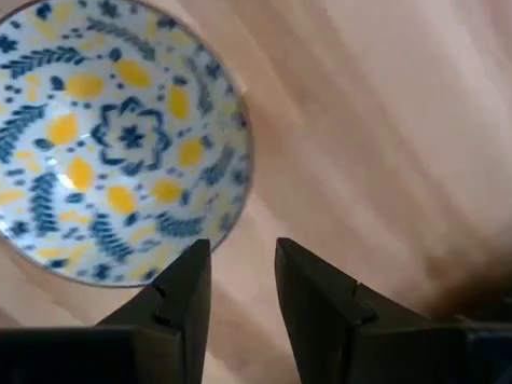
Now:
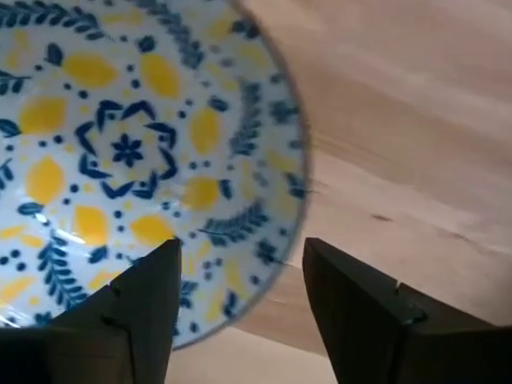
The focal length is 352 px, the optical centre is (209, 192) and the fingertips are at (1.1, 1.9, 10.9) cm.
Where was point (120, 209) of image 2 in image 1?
[105, 174]
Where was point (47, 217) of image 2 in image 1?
[52, 154]
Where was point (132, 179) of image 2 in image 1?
[125, 157]
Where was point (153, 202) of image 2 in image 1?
[131, 179]
